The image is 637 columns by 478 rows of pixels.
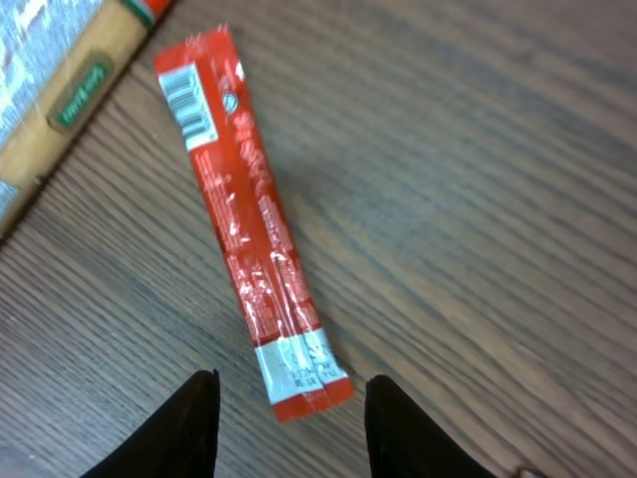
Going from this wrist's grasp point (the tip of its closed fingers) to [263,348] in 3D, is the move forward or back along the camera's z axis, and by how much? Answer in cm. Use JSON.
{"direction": "forward", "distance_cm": 7.6}

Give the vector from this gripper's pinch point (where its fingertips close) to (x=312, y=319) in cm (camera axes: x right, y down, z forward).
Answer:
(0.3, -0.2, 7.8)

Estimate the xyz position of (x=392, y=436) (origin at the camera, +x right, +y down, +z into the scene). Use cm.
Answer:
(1.2, 3.3, 7.2)

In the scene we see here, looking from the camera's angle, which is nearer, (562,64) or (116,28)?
(116,28)

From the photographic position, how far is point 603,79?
185 millimetres

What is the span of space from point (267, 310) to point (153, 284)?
0.050 metres

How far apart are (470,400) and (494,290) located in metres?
0.048

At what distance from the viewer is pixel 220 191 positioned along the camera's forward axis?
0.551ft

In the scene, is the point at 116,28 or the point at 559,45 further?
the point at 559,45

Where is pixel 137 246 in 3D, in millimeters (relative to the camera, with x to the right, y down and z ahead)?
(-76, 3, 176)

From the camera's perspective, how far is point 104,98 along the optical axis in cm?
17.3

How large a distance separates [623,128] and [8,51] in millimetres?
238

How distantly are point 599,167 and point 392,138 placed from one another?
0.289ft

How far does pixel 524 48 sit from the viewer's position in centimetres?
18.3

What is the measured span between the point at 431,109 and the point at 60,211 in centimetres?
16.1

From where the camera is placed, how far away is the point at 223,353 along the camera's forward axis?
7.07 inches

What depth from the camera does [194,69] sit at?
0.551ft

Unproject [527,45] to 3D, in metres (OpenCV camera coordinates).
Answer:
(0.087, -0.081, 0.183)

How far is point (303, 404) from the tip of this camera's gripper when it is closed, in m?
0.087

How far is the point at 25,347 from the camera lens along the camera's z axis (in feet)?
0.573

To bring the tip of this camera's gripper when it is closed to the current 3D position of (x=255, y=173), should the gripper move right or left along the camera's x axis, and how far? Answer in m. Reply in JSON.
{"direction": "left", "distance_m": 0.020}

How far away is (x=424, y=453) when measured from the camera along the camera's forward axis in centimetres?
6.1

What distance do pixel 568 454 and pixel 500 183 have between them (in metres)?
0.119

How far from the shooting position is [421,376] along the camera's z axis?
18.4 centimetres
